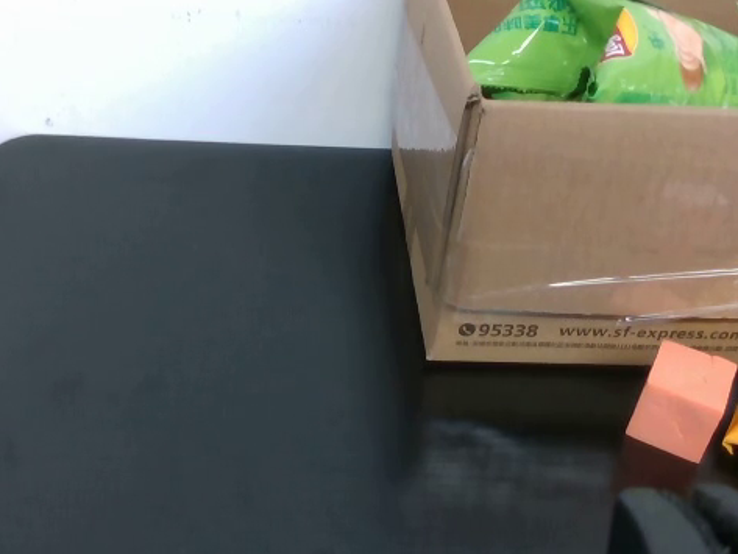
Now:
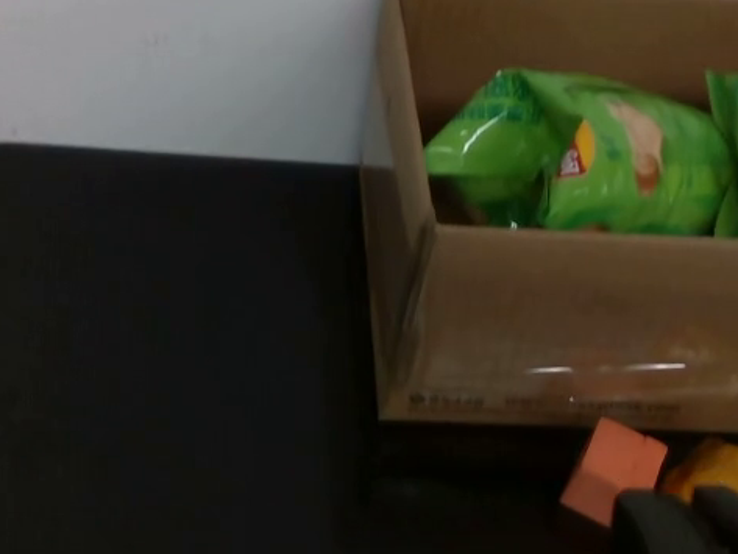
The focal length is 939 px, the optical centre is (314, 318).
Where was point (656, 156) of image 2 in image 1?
[698, 57]
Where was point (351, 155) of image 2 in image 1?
[384, 137]
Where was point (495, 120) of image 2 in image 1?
[532, 33]
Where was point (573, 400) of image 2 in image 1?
[631, 320]
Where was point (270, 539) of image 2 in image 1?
[318, 464]
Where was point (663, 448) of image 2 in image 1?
[733, 366]
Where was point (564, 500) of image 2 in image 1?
[630, 430]
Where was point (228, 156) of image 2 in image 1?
[258, 141]
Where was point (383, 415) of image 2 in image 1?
[430, 355]
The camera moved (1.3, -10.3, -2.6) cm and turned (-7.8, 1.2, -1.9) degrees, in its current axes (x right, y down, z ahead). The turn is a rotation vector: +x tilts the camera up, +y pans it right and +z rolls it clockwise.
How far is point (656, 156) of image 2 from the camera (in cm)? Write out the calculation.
Match in image 1: (698, 57)
Lens distortion: small
Without the rotation = (698, 57) rotated by (7.8, -1.2, 1.9) degrees = (704, -71)
Parallax in y = -71 - 156 = -227 px
Pixels from centre = -71 - 318 = -389 px
Depth = (focal length · move down - pixels from centre · move ahead) / parallax = (939 · (-10.3) - (-389) · (-2.6)) / (-227) = (-9671.7 - 1011.4) / (-227) = -10683.1 / (-227) = 47.1 cm
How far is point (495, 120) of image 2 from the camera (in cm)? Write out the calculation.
Match in image 1: (532, 33)
Lens distortion: small
Without the rotation = (532, 33) rotated by (7.8, -1.2, 1.9) degrees = (534, -104)
Parallax in y = -104 - 120 = -224 px
Pixels from centre = -104 - 318 = -422 px
Depth = (focal length · move down - pixels from centre · move ahead) / parallax = (939 · (-10.3) - (-422) · (-2.6)) / (-224) = (-9671.7 - 1097.2) / (-224) = -10768.9 / (-224) = 48.1 cm
